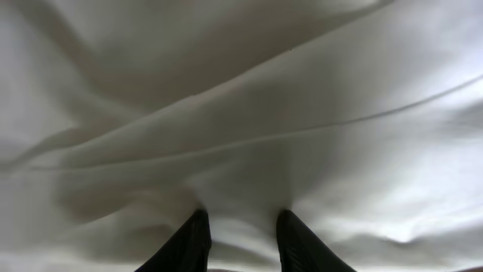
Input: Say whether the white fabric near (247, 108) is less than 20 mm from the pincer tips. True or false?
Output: False
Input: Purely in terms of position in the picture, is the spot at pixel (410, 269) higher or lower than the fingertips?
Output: Lower
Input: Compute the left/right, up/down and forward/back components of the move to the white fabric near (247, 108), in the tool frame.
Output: 2 mm right, 43 mm up, 10 mm forward
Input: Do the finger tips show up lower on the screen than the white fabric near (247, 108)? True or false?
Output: True
